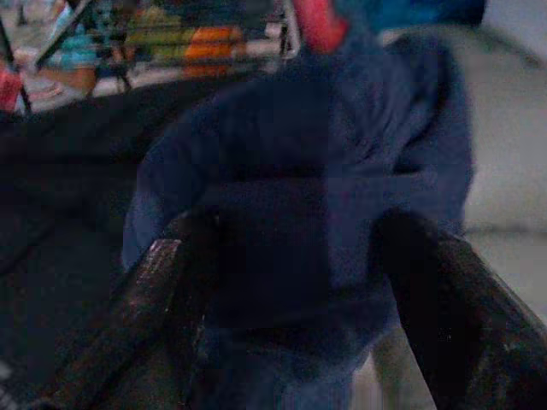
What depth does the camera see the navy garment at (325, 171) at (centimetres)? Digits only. 9.5
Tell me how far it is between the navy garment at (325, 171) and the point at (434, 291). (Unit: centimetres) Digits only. 4.1
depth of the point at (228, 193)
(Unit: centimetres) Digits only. 9.4
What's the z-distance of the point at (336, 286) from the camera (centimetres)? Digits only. 9.9
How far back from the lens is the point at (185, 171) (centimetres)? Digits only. 10.0
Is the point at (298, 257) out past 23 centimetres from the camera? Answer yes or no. no
